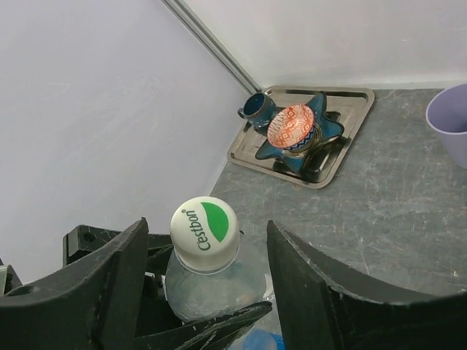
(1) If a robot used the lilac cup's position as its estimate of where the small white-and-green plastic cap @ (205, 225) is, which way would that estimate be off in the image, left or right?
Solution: Right.
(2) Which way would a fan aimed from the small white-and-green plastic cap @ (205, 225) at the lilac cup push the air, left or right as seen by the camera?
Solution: Right.
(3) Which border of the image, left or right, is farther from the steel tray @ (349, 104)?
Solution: Left.
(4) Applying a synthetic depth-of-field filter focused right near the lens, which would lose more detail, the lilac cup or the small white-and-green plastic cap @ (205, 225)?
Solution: The lilac cup.
